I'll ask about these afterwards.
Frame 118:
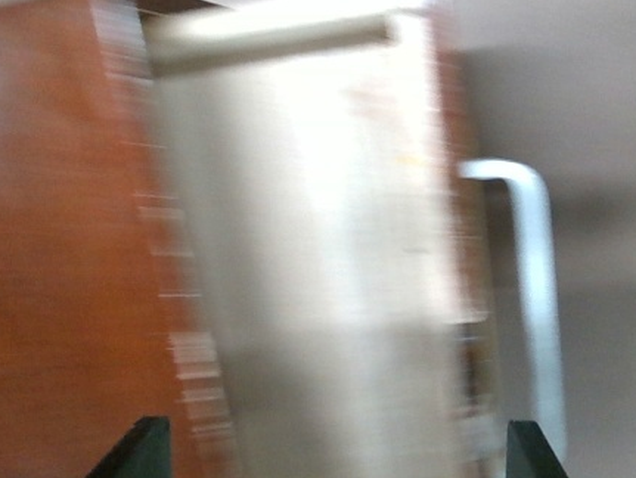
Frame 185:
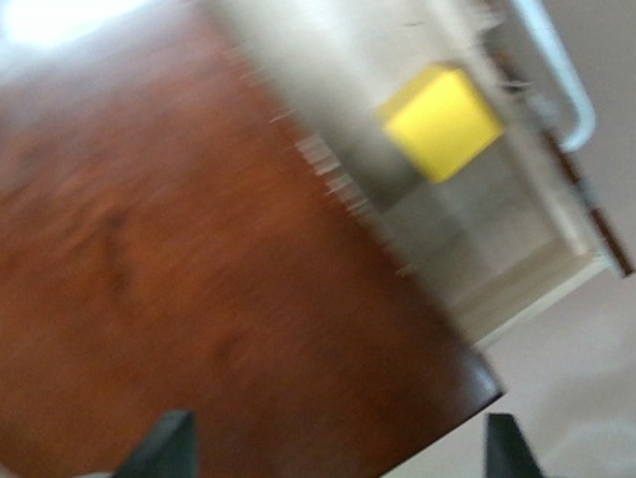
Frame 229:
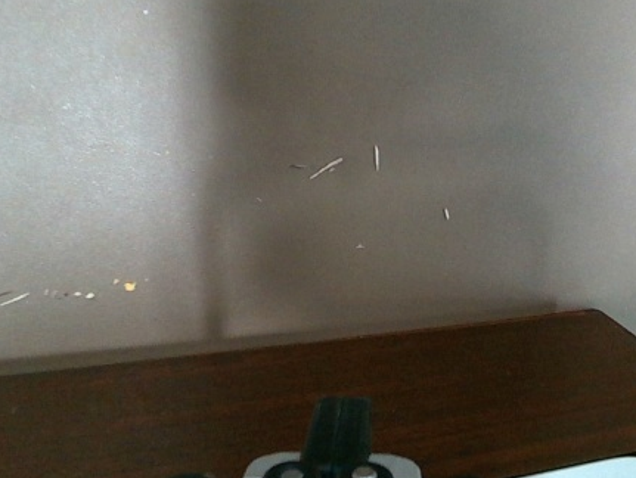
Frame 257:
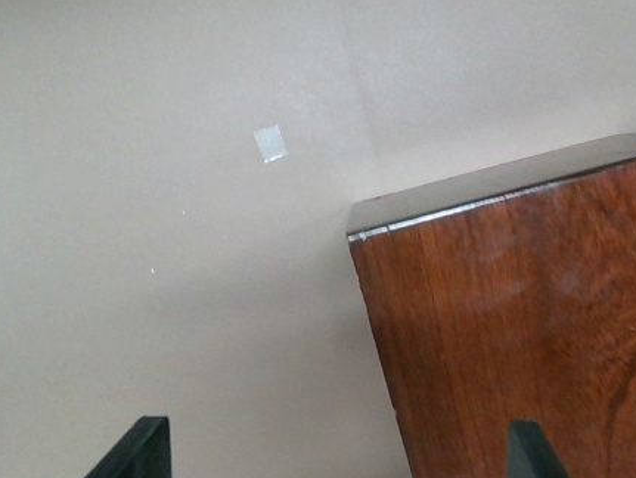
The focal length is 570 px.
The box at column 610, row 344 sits 33.1 centimetres from the camera.
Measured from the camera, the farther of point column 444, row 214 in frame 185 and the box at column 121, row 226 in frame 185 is point column 444, row 214 in frame 185.
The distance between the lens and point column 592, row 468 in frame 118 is 42.7 centimetres.
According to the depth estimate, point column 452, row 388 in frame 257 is 34.1 centimetres from the camera.
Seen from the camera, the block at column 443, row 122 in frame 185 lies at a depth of 32.4 centimetres.
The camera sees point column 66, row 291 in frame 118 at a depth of 24.8 centimetres.
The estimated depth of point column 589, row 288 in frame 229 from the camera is 31.5 centimetres.
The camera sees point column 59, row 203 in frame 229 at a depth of 24.5 centimetres.
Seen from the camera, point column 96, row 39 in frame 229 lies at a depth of 22.6 centimetres.
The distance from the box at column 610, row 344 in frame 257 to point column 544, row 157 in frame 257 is 20.9 centimetres.
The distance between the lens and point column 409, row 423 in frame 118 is 32.6 centimetres.
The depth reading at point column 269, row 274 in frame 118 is 32.1 centimetres.
